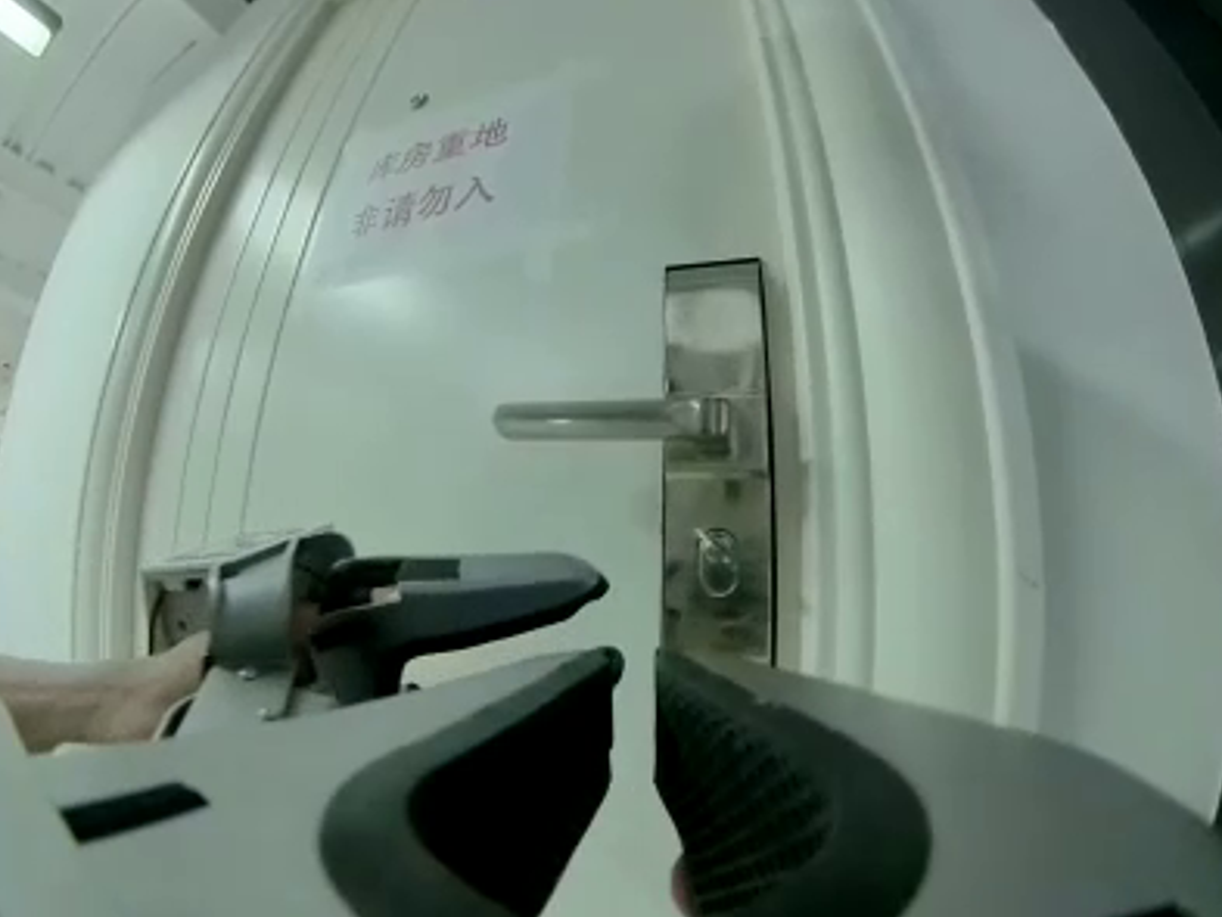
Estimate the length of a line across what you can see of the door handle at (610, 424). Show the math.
Physical size ~ 13.0 cm
Opposite edges: (495, 424), (732, 424)
Size in the image = 732 - 495 = 237 px
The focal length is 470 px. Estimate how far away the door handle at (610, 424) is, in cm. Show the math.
Depth = focal length * physical size / size in the image = 470 * 13.0 / 237 = 25.8 cm
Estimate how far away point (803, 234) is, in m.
0.278
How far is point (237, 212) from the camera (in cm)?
54.5
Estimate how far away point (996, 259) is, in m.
0.245
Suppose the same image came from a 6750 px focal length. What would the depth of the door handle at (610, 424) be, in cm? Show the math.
Depth = focal length * physical size / size in the image = 6750 * 13.0 / 237 = 370.3 cm
